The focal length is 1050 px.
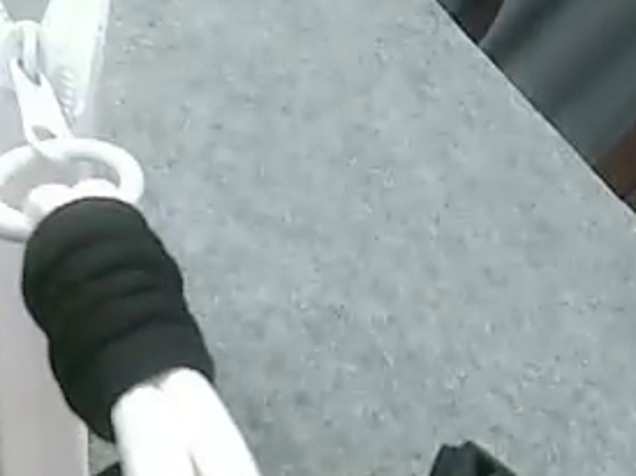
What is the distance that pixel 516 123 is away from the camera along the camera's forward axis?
1.906ft

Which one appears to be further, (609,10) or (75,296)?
(609,10)

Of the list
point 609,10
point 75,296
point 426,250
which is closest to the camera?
point 75,296

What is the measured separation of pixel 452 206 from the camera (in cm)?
51.5

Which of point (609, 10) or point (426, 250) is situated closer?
point (426, 250)

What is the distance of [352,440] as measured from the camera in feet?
1.325

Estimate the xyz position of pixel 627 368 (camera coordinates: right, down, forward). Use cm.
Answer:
(14.6, 6.2, 50.0)

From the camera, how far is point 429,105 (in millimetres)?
556

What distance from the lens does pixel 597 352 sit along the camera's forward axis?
49.8cm

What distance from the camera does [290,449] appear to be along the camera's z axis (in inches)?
15.29

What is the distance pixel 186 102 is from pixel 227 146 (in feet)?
0.093

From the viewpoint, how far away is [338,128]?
0.512 metres

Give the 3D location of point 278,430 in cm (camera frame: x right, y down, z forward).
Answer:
(-1.5, 7.3, 39.1)

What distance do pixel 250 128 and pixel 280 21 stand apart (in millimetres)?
84

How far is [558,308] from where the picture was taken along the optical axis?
19.86 inches

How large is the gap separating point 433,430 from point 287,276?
88 mm

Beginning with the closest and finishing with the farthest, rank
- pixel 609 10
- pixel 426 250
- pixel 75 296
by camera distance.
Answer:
pixel 75 296
pixel 426 250
pixel 609 10

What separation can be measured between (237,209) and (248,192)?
1.3 centimetres

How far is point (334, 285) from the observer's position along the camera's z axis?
17.67 inches

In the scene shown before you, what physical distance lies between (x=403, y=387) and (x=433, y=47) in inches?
9.07

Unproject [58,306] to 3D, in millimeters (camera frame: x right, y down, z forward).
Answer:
(-32, 8, 126)

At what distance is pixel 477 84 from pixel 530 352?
0.174 metres
